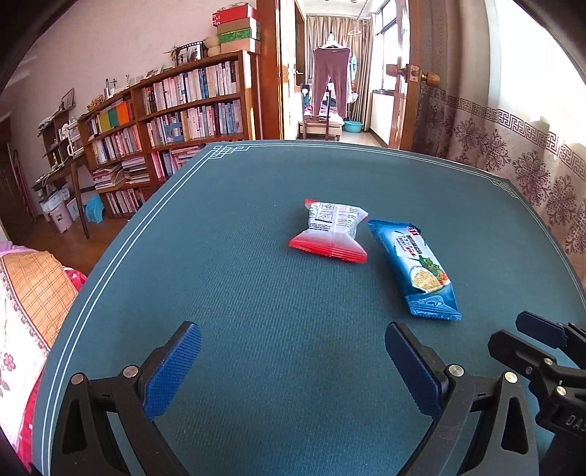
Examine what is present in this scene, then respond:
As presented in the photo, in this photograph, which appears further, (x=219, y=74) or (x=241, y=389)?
(x=219, y=74)

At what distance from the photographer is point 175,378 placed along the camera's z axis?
0.255 ft

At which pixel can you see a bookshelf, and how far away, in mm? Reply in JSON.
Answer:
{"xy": [175, 121], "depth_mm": 1099}

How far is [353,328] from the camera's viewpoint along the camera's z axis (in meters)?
0.154

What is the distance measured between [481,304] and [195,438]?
0.837 feet

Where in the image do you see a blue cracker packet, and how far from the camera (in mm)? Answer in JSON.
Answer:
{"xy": [417, 265], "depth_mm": 165}

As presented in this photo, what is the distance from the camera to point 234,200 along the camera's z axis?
0.893 feet

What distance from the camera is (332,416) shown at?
4.38 inches

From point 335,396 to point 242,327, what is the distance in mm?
81

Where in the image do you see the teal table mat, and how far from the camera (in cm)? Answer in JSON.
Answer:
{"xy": [238, 278], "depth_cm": 18.8}

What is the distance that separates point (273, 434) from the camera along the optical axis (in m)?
0.104

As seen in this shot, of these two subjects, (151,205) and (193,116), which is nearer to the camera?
(151,205)

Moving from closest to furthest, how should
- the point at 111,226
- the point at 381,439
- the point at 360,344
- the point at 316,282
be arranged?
the point at 381,439 → the point at 360,344 → the point at 316,282 → the point at 111,226

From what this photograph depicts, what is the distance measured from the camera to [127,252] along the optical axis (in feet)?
0.701

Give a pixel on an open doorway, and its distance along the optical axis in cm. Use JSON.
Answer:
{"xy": [337, 80], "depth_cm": 190.5}

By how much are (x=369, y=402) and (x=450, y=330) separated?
0.295 feet

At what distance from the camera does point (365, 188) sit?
0.949ft

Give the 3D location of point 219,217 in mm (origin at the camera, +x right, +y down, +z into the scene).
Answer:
(-88, -47, 249)

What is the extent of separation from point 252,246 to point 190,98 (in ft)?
4.487

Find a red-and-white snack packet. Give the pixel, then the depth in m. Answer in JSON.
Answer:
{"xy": [331, 230], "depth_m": 0.187}

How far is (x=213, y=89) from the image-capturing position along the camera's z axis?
97.1 centimetres

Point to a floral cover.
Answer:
(25, 311)

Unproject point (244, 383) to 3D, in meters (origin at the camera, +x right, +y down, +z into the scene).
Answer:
(-0.033, 0.081, 0.127)
